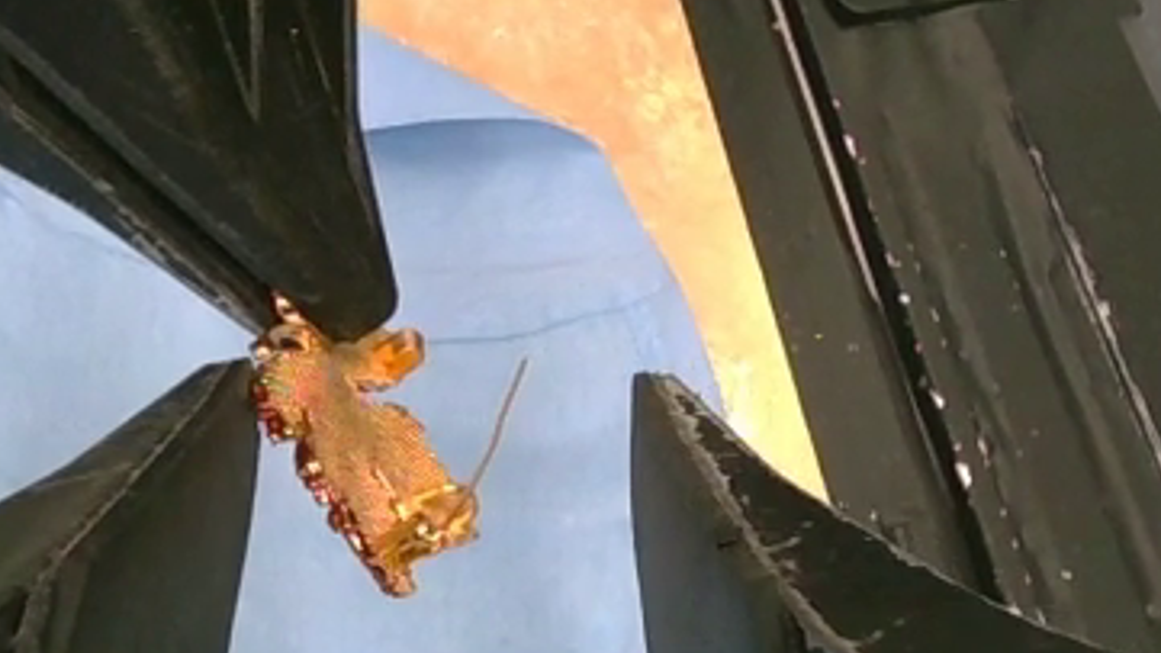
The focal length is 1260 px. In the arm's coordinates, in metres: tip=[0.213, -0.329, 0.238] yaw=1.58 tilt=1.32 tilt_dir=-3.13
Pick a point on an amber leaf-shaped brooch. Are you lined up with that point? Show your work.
Amber leaf-shaped brooch: pixel (371, 468)
Going straight down, the gripper lands at: (444, 451)
Error right in the image ≈ -0.009 m
Error up in the image ≈ -0.007 m
Image right, in the arm's axes = (cos(yaw), sin(yaw)) = (cos(1.58), sin(1.58)) = (-0.009, 1.000)
Image up, in the arm's axes = (-sin(yaw), cos(yaw)) = (-1.000, -0.009)
Move = error right × image right + error up × image up = -0.009 × (-0.009, 1.000) + (-0.007) × (-1.000, -0.009) = (0.007, -0.009) m
Target = tip + move = (0.213, -0.329) + (0.007, -0.009) = (0.220, -0.338) m
Distance to move = √(0.007² + (-0.009)²) = 0.011 m
Lined up (within 0.02 m)? 0.011 < 0.02, so yes
